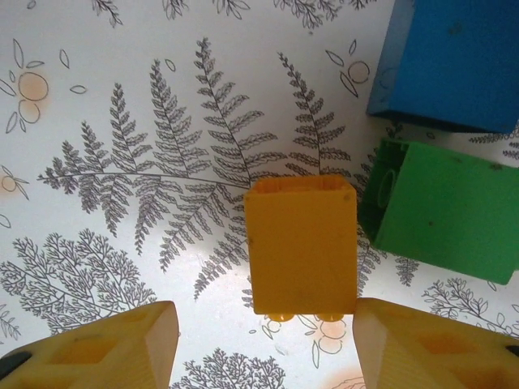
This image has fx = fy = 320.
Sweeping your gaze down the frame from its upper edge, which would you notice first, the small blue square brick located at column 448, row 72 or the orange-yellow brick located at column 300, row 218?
the small blue square brick

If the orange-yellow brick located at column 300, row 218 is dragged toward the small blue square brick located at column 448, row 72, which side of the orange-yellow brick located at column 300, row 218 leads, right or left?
right

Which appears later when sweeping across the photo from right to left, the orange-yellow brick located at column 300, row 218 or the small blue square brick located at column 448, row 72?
the orange-yellow brick

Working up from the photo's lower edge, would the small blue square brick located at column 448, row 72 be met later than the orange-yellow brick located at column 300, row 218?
yes

